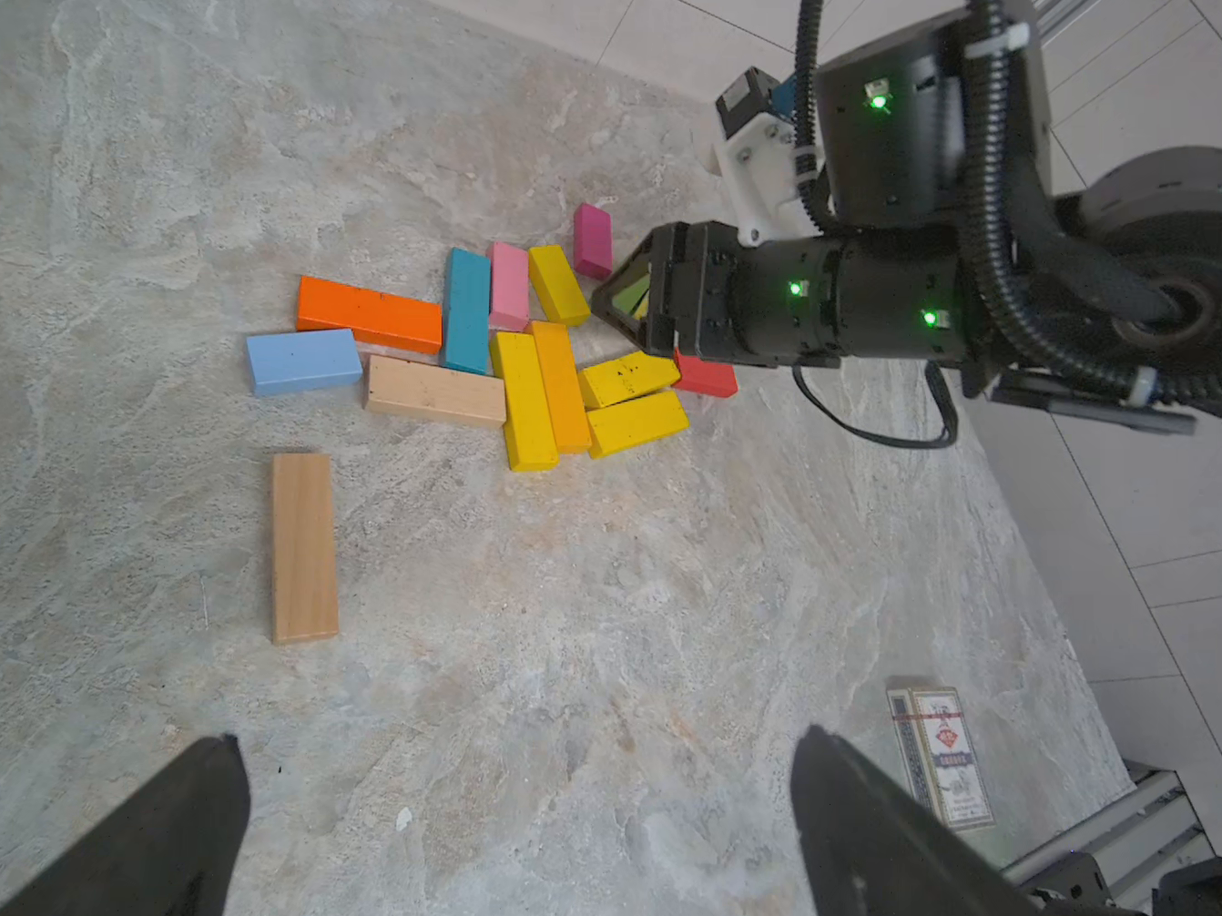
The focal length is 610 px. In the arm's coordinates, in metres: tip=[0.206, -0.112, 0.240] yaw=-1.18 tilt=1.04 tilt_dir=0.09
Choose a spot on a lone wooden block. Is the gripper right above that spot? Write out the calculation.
Lone wooden block: pixel (305, 547)
Spot straight below the gripper: (297, 763)
Gap right in the picture ~ -0.013 m
Gap up in the picture ~ 0.086 m
Picture right, in the arm's axes = (cos(yaw), sin(yaw)) = (cos(-1.18), sin(-1.18)) = (0.381, -0.925)
Picture up, in the arm's axes = (-sin(yaw), cos(yaw)) = (0.925, 0.381)
Move = gap right * picture right + gap up * picture up = -0.013 * (0.381, -0.925) + 0.086 * (0.925, 0.381) = (0.075, 0.045) m
New position = tip + move = (0.206, -0.112) + (0.075, 0.045) = (0.281, -0.067) m
Distance to move = sqrt(0.075**2 + 0.045**2) = 0.087 m
Lined up (within 0.02 m)? 0.087 >= 0.02, so no
